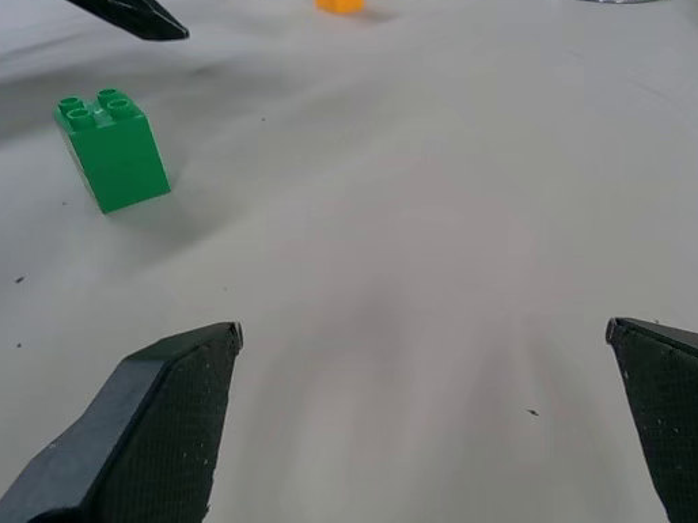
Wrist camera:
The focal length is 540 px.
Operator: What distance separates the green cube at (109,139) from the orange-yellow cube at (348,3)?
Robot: The straight-line distance between the green cube at (109,139) and the orange-yellow cube at (348,3) is 0.325 m.
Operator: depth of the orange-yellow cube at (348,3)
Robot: The camera is separated from the orange-yellow cube at (348,3) by 0.482 m.
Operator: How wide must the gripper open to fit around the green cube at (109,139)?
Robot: The green cube at (109,139) has a width of 0.035 m.
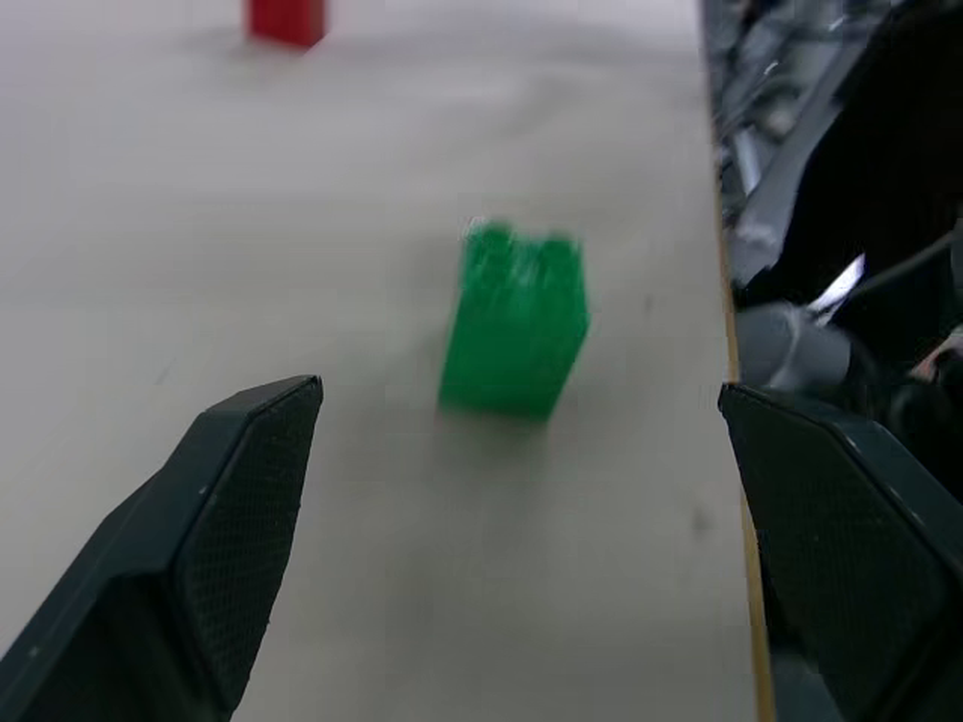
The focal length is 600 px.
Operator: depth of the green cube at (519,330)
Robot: The camera is separated from the green cube at (519,330) by 0.145 m.
